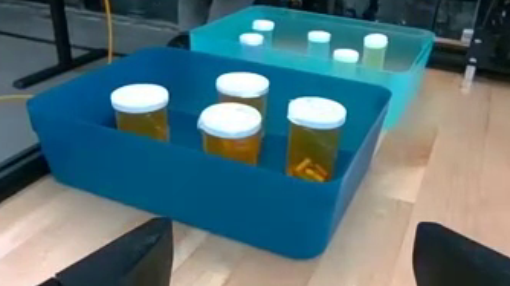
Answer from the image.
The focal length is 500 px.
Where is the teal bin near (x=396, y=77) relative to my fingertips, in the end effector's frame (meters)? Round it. 0.13 metres right, 0.03 metres down and 0.38 metres forward
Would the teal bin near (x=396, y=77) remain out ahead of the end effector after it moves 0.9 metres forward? no
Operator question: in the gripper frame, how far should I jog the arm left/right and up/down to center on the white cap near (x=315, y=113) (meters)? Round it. 0.04 metres right and 0.04 metres down
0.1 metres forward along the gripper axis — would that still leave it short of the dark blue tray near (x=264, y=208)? yes
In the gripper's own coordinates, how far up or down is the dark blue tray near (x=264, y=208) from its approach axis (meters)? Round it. 0.08 metres down
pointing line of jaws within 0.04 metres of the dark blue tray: no
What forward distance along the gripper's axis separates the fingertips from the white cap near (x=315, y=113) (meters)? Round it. roughly 0.27 metres
